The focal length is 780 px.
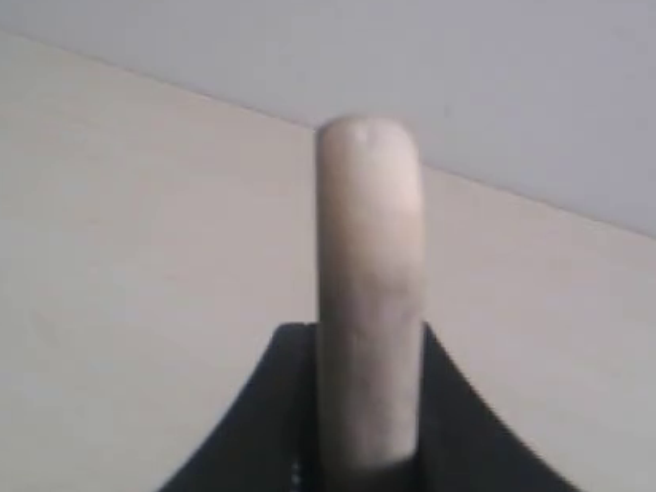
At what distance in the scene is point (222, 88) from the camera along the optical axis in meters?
0.601

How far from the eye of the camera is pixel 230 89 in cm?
59.8

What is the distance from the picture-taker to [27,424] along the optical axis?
0.305 meters

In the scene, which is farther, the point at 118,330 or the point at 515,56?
the point at 515,56

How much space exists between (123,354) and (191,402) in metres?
0.039

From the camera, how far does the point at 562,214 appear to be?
0.516 m

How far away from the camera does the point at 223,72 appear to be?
1.947 feet

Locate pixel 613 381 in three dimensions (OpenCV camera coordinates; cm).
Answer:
(13.5, 6.3, 38.1)

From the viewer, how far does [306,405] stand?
0.314ft

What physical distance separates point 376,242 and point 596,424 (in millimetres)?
308

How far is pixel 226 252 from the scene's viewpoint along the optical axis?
41.6 cm

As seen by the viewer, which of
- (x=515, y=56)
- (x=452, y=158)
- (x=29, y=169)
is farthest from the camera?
(x=452, y=158)

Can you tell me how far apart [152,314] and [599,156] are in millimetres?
310

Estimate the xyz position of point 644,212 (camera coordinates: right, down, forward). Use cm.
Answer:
(20.9, -2.2, 51.8)

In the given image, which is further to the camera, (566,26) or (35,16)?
(35,16)

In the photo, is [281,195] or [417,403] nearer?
[417,403]

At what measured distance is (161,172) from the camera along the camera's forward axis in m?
0.475

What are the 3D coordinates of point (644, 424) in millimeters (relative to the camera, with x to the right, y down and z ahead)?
(140, 78, 359)

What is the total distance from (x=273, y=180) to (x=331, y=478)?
409 mm

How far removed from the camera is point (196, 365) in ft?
1.128

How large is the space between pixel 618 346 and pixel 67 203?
0.982 feet

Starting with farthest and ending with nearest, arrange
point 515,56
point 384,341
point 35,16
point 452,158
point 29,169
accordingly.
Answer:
point 35,16 → point 452,158 → point 515,56 → point 29,169 → point 384,341

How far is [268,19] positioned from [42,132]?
0.581 ft
